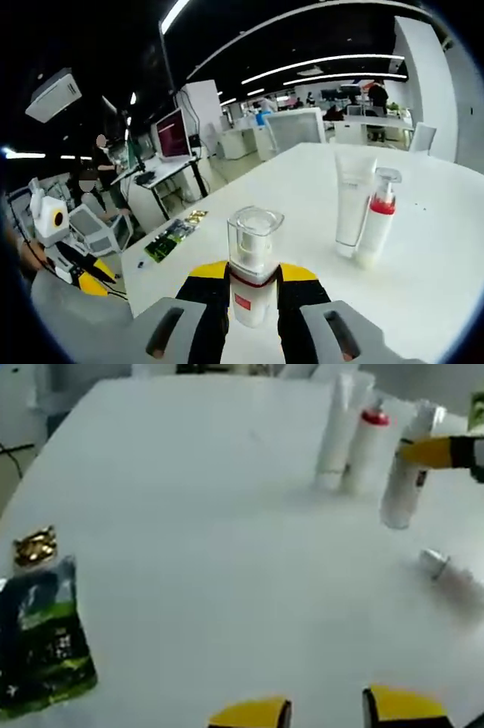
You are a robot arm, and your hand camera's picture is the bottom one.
<question>From this vantage point, how far off is pixel (138, 385)?</question>
<answer>85.3 cm</answer>
<question>Compute the depth difference, pixel (257, 477) minus the white table at (193, 580).</question>
<answer>15.9 cm</answer>
<question>Between pixel (257, 477) and the white table at (193, 580), how far is it?</question>
<answer>22.0 cm</answer>
